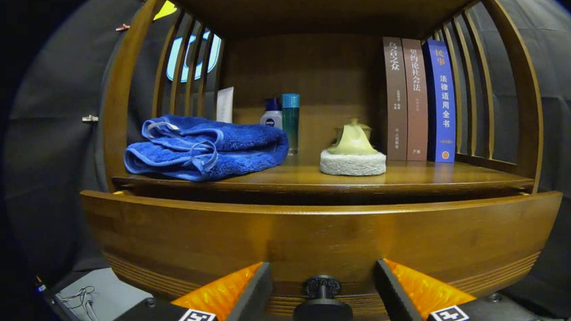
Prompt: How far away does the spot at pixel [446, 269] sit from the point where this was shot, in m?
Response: ~0.118 metres.

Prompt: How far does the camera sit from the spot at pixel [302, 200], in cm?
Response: ~17.8 centimetres.

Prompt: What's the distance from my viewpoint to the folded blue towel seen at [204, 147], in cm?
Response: ~21.4 centimetres.

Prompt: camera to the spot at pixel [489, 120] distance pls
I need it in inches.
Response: ~8.8 inches.

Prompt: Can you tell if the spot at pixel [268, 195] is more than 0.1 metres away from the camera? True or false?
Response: True.

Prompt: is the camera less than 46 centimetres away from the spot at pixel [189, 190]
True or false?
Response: True.

